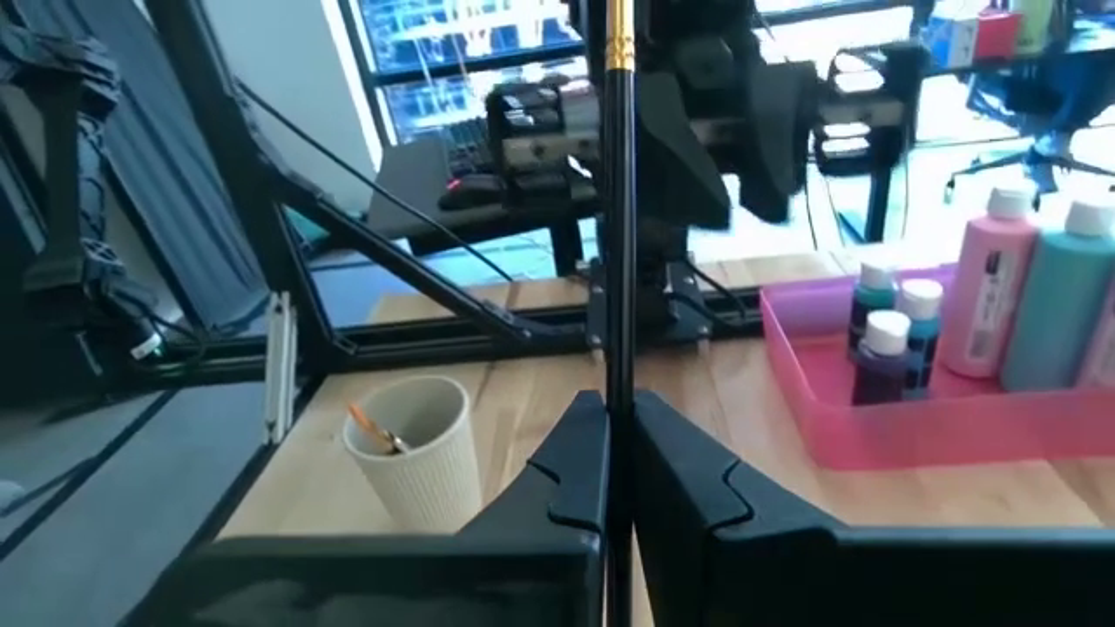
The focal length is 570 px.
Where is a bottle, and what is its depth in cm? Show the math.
Location: (1000, 234)
Opposite edges: (961, 373), (1014, 185)
Size in pixels = sqrt((1014 - 961)^2 + (373 - 185)^2) = 195 px
Real size ≈ 15.5 cm
Depth = focal length * real size / size in pixels = 570 * 15.5 / 195 = 45.3 cm
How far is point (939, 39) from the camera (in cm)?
179.4
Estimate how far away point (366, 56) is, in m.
3.234
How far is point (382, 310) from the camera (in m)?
0.721
